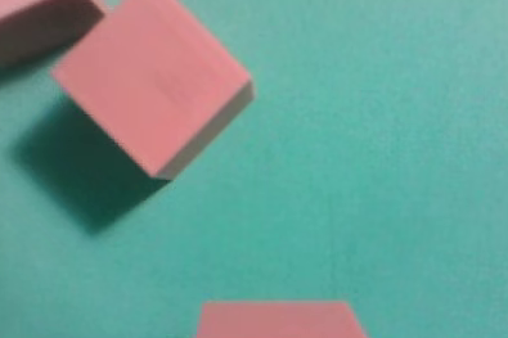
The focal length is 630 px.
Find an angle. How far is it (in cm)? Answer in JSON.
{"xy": [153, 76], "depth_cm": 13.4}
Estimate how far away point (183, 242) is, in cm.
16.3
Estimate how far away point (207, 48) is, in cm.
13.4
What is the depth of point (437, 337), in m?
0.16
